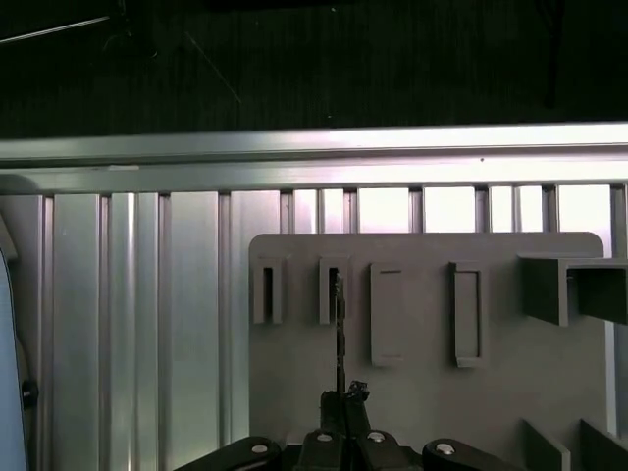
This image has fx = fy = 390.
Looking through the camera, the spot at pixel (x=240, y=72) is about 108.6 centimeters away.
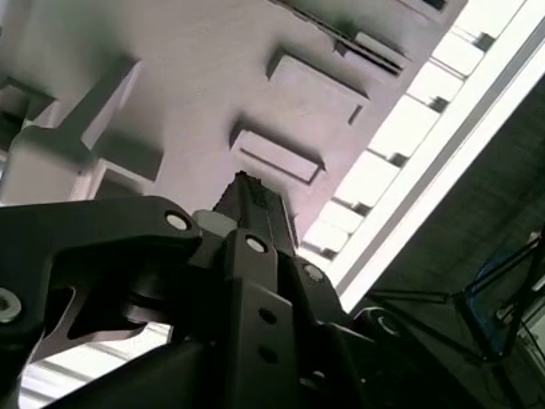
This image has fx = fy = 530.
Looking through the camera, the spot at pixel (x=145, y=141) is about 32.0 centimeters away.
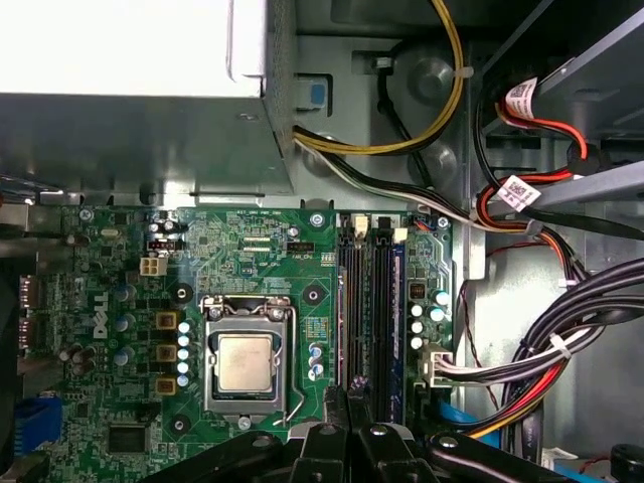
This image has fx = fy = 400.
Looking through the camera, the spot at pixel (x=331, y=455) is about 9.3 centimeters away.
